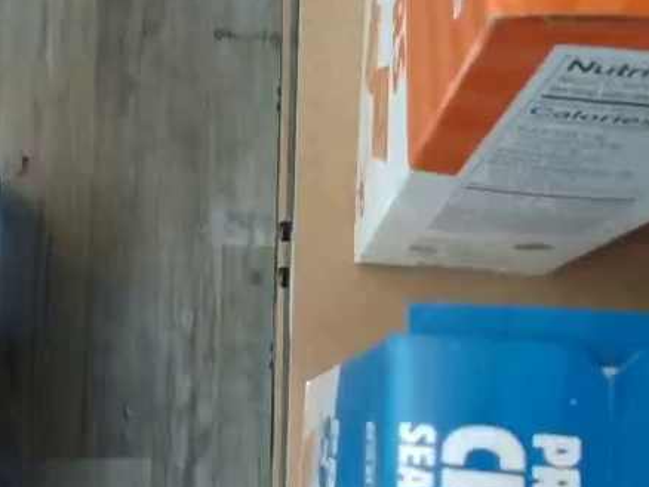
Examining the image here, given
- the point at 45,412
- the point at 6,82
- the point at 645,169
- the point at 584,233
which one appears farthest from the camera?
the point at 6,82

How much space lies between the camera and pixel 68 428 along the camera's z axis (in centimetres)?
100.1

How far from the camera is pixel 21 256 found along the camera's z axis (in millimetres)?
1036

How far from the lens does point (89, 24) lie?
3.606 ft

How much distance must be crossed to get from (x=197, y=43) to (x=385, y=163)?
0.90 m

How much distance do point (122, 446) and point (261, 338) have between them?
198mm

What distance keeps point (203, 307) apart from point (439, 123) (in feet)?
2.91

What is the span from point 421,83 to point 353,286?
15.1 centimetres

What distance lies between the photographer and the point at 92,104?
1.08 m

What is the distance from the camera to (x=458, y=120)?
6.78 inches

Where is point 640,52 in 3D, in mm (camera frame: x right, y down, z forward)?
(48, -29, 138)

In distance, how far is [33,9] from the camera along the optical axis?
1098 mm

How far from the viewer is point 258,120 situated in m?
1.09

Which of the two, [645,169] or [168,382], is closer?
[645,169]

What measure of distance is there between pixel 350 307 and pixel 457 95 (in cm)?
17.7

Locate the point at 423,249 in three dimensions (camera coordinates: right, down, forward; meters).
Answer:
(0.033, 0.002, 0.294)

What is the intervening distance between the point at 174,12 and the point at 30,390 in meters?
0.48

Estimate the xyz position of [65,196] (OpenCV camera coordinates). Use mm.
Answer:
(-305, -56, 1055)

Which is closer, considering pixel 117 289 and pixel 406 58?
pixel 406 58

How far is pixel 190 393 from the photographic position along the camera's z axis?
101.9 centimetres

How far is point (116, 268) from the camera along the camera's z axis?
1042mm

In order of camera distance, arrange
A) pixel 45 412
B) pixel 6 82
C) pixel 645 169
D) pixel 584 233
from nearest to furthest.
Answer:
pixel 645 169 → pixel 584 233 → pixel 45 412 → pixel 6 82

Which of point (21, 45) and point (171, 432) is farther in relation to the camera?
point (21, 45)
